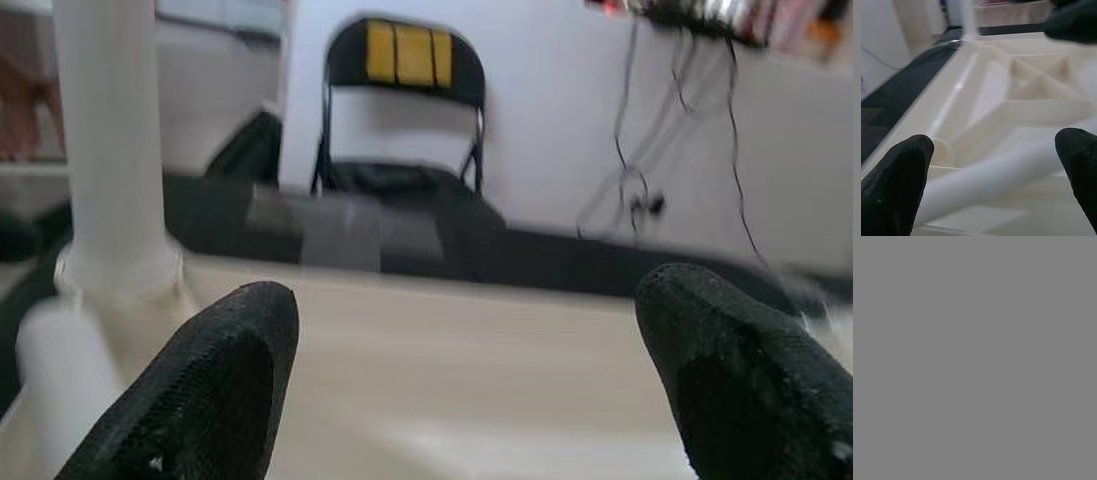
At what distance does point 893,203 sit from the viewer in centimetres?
6.4

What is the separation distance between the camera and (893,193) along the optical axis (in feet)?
0.212

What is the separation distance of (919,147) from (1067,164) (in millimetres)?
64

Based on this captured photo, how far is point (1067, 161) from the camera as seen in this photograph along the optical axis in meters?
0.086

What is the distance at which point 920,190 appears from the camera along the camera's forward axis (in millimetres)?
82

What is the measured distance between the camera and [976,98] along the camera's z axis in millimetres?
353

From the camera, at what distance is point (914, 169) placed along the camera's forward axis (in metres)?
0.079

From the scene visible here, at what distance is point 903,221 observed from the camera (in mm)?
66

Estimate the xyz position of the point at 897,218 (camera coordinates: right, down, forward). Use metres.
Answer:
(-0.026, 0.032, 0.064)

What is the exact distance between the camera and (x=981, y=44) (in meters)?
0.546

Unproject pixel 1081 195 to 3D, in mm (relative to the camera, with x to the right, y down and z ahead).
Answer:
(40, 30, 77)

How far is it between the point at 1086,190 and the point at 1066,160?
1.5 centimetres

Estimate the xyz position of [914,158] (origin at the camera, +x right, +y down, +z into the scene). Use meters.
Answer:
(-0.026, 0.016, 0.081)

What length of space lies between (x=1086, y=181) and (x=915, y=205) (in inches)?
2.53

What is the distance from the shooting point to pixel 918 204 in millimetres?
81
